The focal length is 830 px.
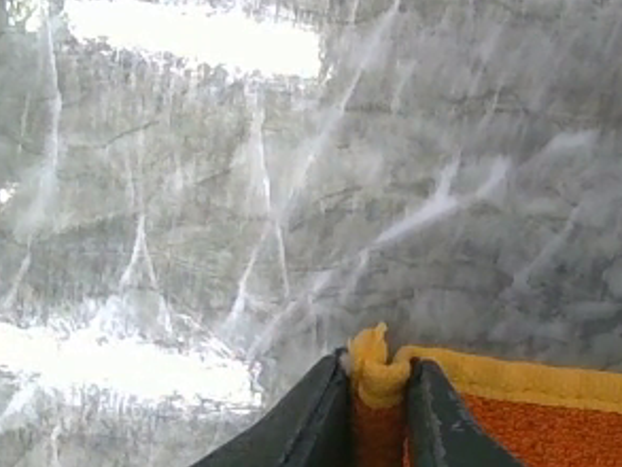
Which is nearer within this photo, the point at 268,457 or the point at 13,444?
the point at 268,457

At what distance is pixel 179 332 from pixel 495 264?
0.058m

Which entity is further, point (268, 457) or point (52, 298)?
point (52, 298)

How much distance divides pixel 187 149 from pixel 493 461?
8.0 cm

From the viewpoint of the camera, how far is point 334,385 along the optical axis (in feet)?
0.419

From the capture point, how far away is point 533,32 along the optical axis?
0.138 m

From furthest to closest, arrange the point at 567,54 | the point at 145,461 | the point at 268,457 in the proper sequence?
1. the point at 145,461
2. the point at 567,54
3. the point at 268,457

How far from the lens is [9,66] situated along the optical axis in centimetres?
14.9

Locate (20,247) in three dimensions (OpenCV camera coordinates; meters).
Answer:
(-0.051, 0.003, 0.154)

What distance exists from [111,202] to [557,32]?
0.270 ft

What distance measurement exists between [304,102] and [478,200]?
0.034 m

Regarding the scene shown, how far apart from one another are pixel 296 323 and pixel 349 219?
21mm

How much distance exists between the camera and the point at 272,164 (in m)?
0.147

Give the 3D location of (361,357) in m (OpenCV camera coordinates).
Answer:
(0.009, 0.022, 0.147)

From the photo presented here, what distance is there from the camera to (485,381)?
14.7 centimetres

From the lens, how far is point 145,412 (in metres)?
0.158

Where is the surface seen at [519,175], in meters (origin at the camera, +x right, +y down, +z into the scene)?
(0.036, -0.010, 0.142)

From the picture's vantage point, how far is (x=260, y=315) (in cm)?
15.2

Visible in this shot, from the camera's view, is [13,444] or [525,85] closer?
[525,85]

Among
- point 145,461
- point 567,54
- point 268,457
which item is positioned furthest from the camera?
point 145,461

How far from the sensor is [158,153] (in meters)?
0.149

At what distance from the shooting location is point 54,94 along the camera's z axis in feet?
0.488

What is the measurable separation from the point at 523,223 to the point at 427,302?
2.2 cm
